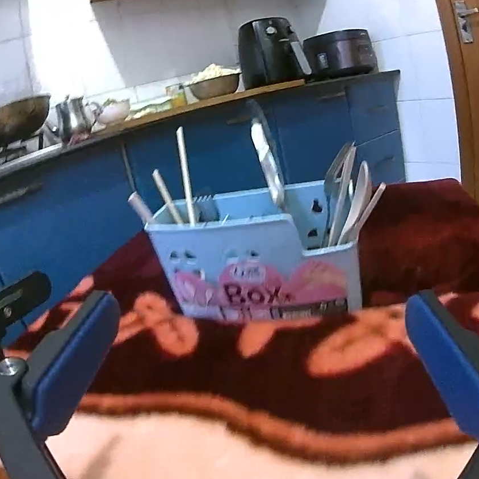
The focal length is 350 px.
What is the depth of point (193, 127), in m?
0.870
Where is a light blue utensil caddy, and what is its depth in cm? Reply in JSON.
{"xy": [254, 261], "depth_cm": 29.2}
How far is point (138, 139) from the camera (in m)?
0.782
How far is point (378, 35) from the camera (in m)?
1.439
